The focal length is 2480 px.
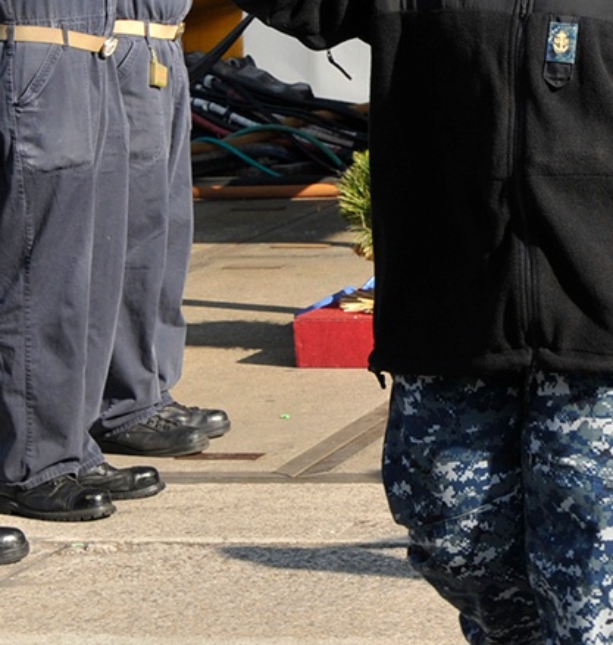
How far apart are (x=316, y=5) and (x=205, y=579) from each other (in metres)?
2.23

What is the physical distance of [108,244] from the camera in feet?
21.6

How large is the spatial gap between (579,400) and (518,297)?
0.17m

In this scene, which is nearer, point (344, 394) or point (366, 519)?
point (366, 519)

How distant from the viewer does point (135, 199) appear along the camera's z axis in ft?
23.4

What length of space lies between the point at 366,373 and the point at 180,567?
245 cm

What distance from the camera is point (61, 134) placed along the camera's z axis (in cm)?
629

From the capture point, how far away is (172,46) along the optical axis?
24.0ft

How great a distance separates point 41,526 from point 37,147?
0.96 metres

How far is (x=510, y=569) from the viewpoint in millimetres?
3797

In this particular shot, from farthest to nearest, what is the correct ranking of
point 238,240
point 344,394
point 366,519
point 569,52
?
point 238,240 > point 344,394 > point 366,519 > point 569,52

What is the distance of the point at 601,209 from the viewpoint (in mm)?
3591

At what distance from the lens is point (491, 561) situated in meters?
3.78

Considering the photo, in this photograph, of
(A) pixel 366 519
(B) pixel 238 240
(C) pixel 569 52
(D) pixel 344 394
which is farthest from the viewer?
(B) pixel 238 240

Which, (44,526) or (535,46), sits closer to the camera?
(535,46)

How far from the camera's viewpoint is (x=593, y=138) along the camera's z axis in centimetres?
358

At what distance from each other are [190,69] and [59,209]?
6617 mm

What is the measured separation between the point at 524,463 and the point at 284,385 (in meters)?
4.38

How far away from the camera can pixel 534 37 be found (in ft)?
11.7

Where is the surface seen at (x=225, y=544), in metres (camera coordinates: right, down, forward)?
(-0.19, 0.53, 5.97)

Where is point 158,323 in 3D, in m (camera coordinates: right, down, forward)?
(-0.44, 0.00, 7.28)

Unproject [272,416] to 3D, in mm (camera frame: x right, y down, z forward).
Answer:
(-104, 289, 7618)
